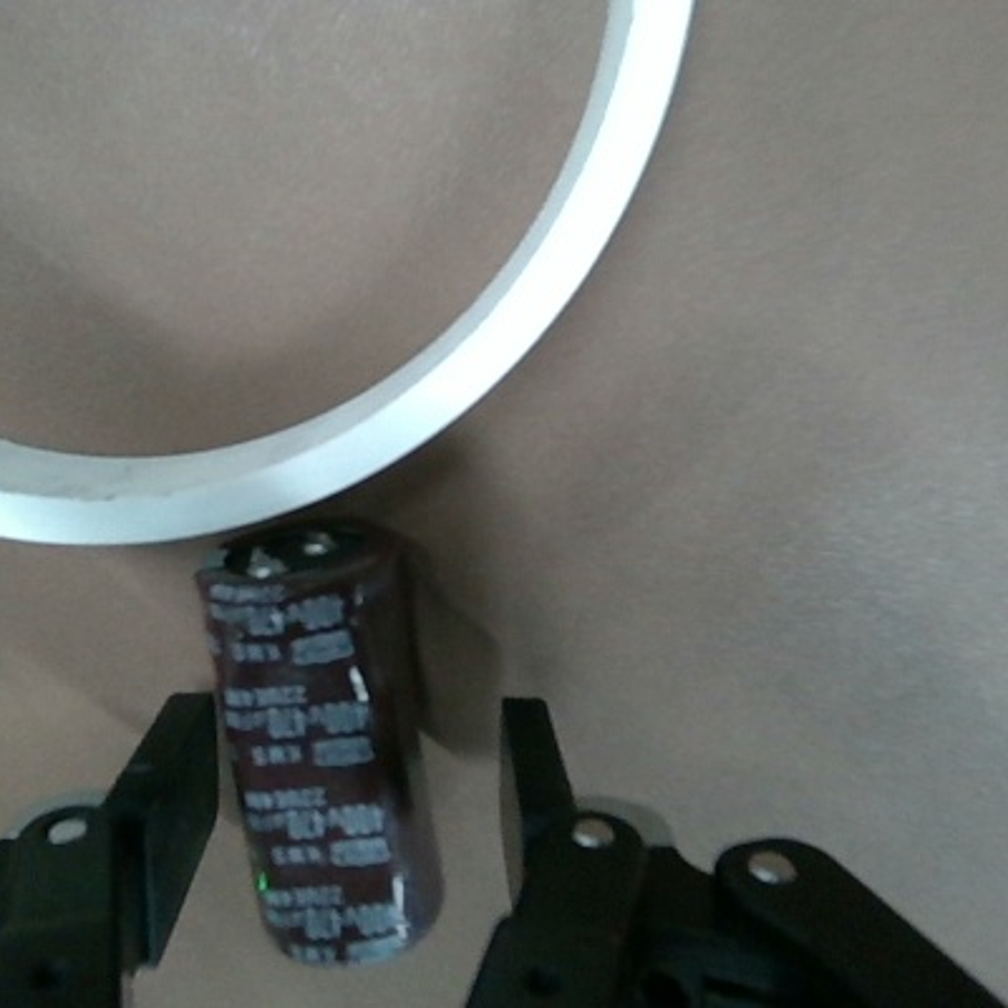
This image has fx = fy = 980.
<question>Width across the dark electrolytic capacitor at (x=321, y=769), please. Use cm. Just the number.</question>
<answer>2.9</answer>
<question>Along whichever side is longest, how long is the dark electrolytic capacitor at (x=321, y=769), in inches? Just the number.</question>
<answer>2.6</answer>
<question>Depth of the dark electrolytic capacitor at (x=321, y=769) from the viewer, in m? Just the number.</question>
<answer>0.141</answer>
